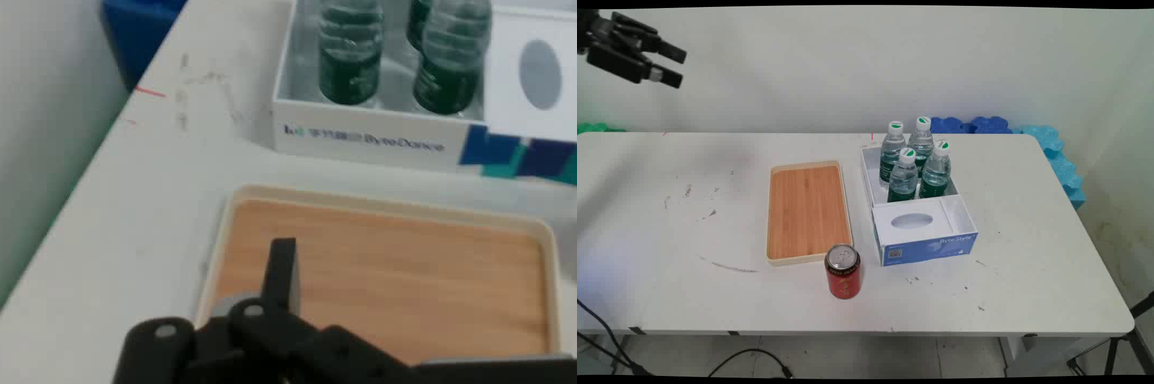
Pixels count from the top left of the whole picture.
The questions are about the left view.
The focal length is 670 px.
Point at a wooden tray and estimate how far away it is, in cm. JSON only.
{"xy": [387, 272], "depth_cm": 59.4}
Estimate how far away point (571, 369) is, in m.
0.12
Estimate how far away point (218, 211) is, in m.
0.63
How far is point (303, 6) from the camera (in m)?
0.71
